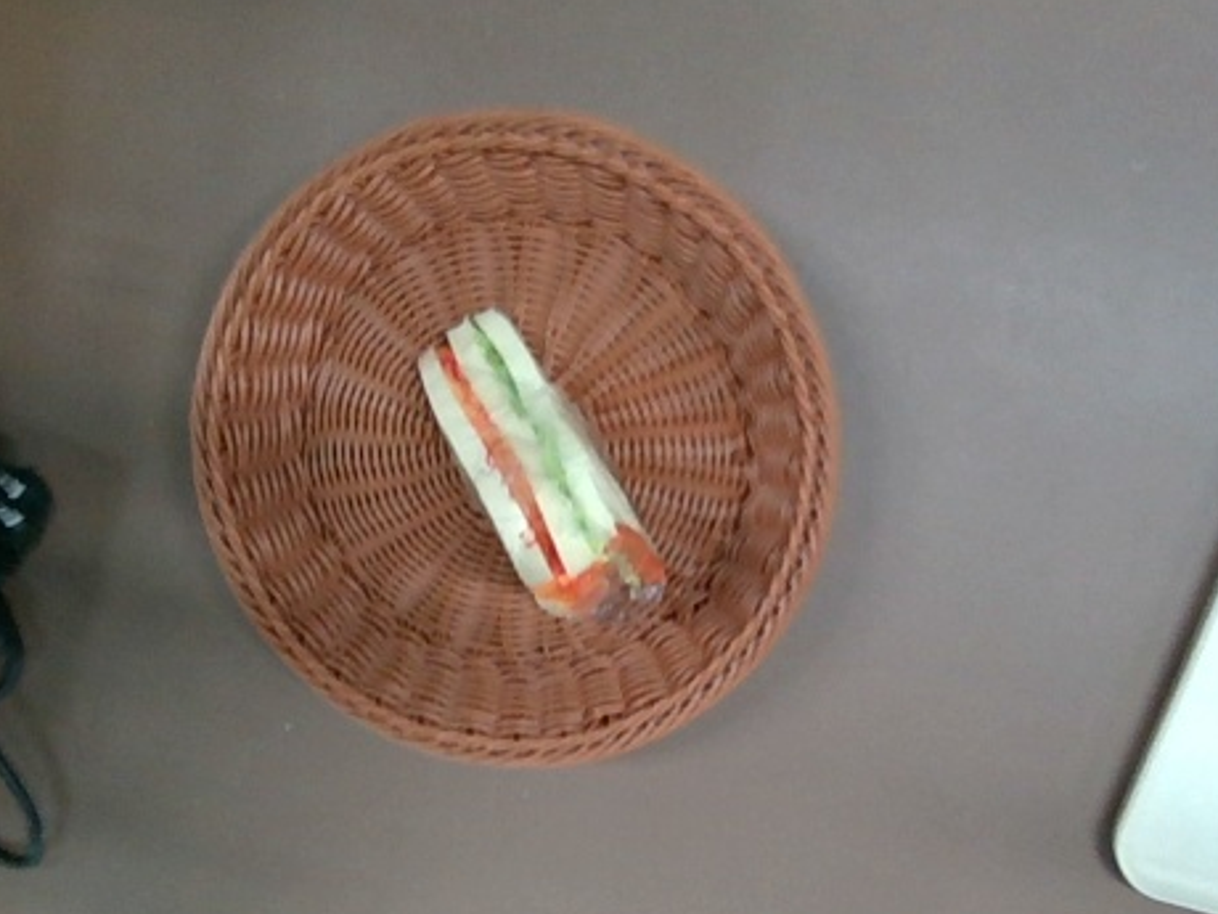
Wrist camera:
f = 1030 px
What's the round wicker basket's width?
[1] 29.0 cm
[2] 14.2 cm
Answer:
[1]
